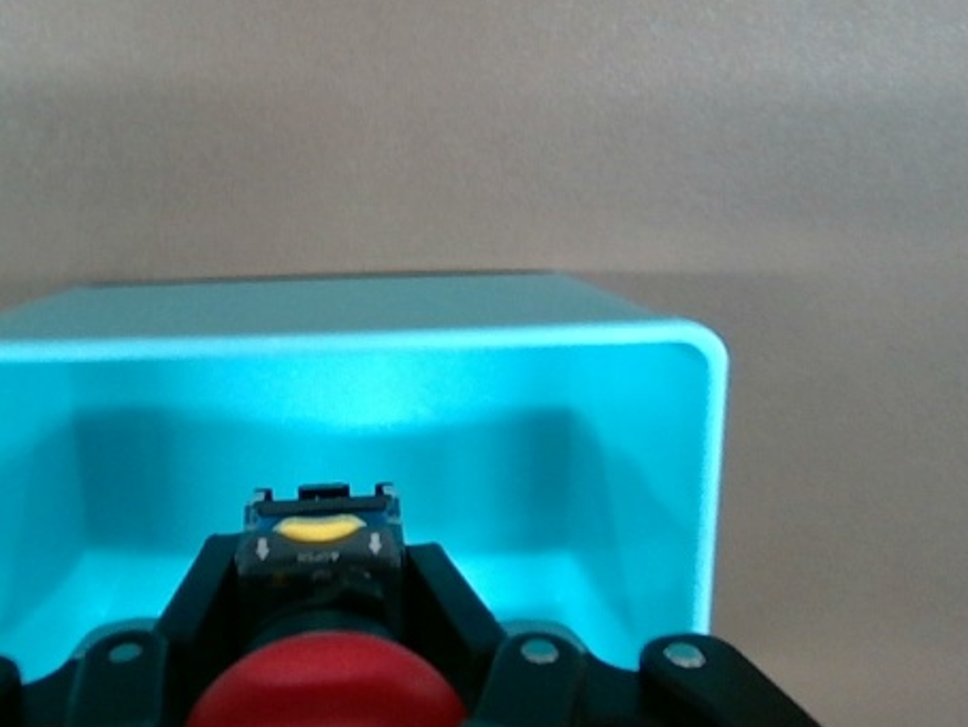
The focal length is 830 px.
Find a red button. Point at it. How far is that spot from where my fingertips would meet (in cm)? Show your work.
Where the fingertips would meet: at (330, 581), depth ≈ 16.4 cm
Red button: at (320, 715), depth ≈ 10.1 cm
Ahead = object depth - fingertip depth = 10.1 - 16.4 = -6.3 cm
Right of the fingertips ≈ 0.3 cm
Down from the fingertips ≈ -0.8 cm
Distance = √(ahead² + right² + down²) = √((-6.3)² + 0.3² + (-0.8)²) = 6.4 cm
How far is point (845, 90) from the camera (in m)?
0.197
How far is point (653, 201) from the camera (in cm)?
20.1
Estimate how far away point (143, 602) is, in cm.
22.1
